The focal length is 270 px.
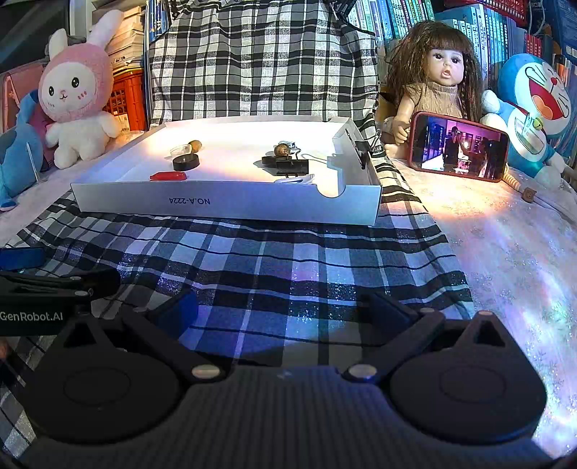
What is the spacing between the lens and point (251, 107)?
40.1cm

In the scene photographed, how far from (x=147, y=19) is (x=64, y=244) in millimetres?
466

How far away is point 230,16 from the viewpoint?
35.6cm

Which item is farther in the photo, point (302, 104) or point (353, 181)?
point (302, 104)

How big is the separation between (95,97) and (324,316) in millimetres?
505

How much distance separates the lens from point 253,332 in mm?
139

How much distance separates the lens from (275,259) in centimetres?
18.5

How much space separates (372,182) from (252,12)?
15.18 inches

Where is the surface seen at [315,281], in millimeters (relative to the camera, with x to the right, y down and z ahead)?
(19, 33, 171)

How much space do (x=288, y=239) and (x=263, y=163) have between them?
5.18 inches

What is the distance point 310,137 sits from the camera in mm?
378

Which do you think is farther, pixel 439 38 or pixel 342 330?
pixel 439 38

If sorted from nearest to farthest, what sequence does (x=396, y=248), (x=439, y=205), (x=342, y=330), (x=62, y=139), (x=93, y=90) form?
1. (x=342, y=330)
2. (x=396, y=248)
3. (x=439, y=205)
4. (x=93, y=90)
5. (x=62, y=139)

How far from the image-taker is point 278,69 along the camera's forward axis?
38.3 cm

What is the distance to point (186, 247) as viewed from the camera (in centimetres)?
19.2

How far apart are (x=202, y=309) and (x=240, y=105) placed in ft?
1.155

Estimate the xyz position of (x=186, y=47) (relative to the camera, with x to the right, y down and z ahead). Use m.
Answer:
(-0.176, -0.326, 0.375)

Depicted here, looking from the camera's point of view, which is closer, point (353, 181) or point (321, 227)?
point (321, 227)

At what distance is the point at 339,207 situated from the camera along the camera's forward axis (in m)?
0.200

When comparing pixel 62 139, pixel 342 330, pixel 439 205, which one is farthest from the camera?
pixel 62 139

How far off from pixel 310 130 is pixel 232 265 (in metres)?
0.274

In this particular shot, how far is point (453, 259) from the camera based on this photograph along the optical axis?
0.166m

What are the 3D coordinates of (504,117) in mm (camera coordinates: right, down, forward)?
(365, -187, 307)
